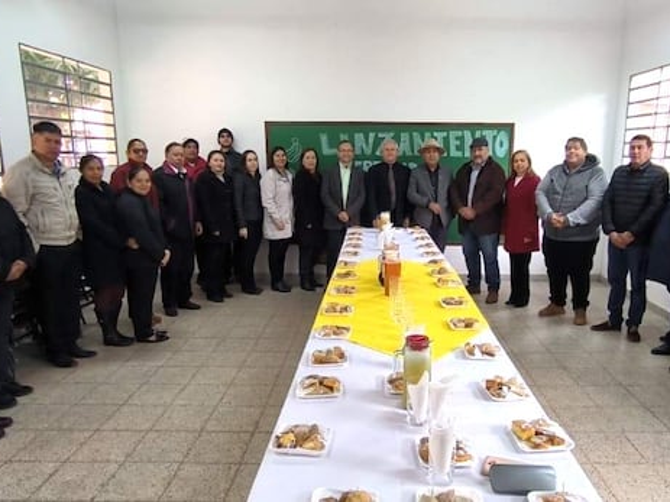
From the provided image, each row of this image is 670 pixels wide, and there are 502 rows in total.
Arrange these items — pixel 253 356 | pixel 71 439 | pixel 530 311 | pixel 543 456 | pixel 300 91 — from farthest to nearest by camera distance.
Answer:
pixel 300 91 > pixel 530 311 > pixel 253 356 > pixel 71 439 > pixel 543 456

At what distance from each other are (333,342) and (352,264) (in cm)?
131

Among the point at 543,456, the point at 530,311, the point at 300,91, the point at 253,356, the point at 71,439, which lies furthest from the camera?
the point at 300,91

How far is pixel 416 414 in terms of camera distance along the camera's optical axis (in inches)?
50.7

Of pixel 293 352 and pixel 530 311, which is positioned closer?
pixel 293 352

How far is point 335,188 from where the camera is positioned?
5125mm

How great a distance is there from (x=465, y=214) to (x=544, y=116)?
1734 mm

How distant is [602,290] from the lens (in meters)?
5.14

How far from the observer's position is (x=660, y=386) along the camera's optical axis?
2.89 meters

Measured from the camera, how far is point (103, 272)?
3.64 m

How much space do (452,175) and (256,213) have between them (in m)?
2.12

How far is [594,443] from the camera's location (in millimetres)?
2328

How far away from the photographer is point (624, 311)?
14.3ft

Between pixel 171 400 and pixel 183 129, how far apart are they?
11.4ft

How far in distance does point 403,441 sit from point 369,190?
4.03 meters

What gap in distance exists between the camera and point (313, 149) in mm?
5207

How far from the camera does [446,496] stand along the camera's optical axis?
38.8 inches

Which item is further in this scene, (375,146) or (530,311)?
(375,146)

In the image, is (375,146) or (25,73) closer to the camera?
(25,73)

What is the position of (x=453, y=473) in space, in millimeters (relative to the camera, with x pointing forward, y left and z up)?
(1100, -278, -516)

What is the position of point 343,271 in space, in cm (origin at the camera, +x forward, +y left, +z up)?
(294, -6, -12)

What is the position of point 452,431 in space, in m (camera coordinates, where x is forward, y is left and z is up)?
(1.01, -0.25, -0.38)

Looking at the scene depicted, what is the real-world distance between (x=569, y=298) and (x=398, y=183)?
2138mm
